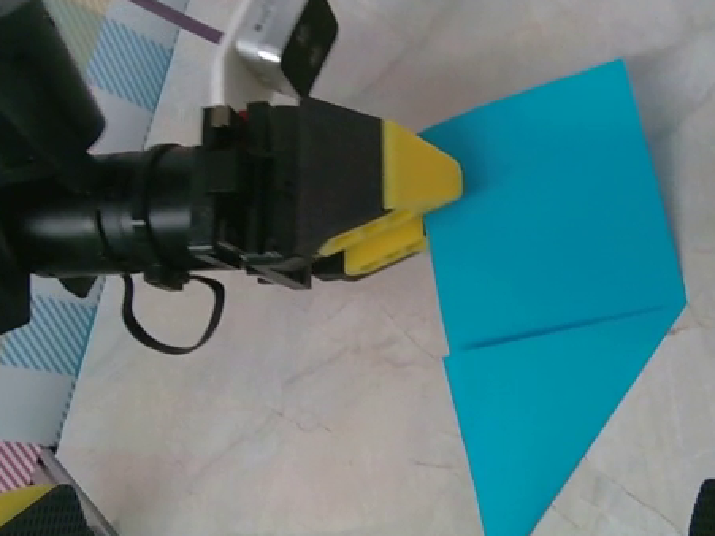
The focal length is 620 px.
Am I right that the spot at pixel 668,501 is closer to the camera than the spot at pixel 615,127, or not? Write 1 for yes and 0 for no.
1
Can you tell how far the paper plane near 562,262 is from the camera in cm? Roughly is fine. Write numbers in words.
twenty-four centimetres
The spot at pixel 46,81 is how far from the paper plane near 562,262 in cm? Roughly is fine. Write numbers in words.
twenty-one centimetres
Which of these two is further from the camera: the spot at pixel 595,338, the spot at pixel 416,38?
the spot at pixel 416,38
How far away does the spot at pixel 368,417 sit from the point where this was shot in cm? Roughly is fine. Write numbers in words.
thirty-three centimetres
